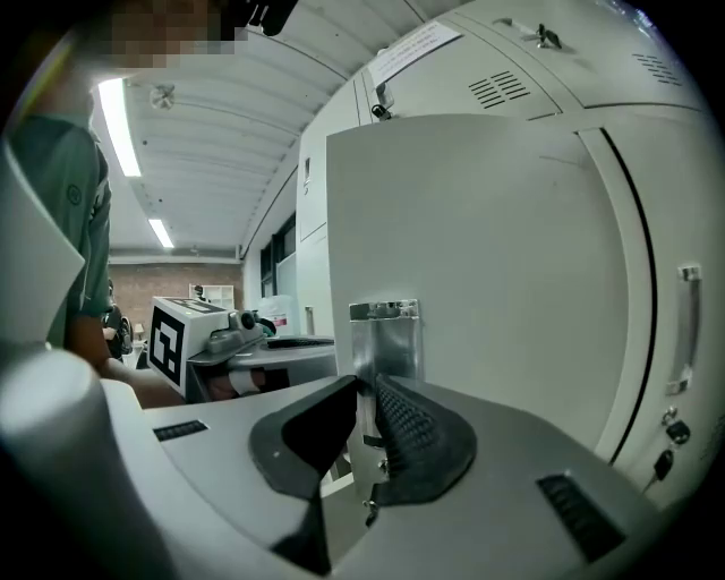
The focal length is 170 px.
Input: Estimate the distance that separates the spot at (x=222, y=365) and the shiny metal latch plate @ (x=385, y=334).
Output: 13 centimetres.
Input: Estimate the distance that separates the spot at (x=250, y=239) and the spot at (x=304, y=401).
Output: 391 centimetres.
Input: Estimate the distance that separates the spot at (x=321, y=258) and the spot at (x=228, y=292).
Output: 458 centimetres.
Input: Estimate the distance that separates the spot at (x=256, y=248) and the spot at (x=232, y=275).
Output: 109 centimetres.
Input: How far back from the lens is the spot at (x=228, y=292)?
Output: 359 centimetres.
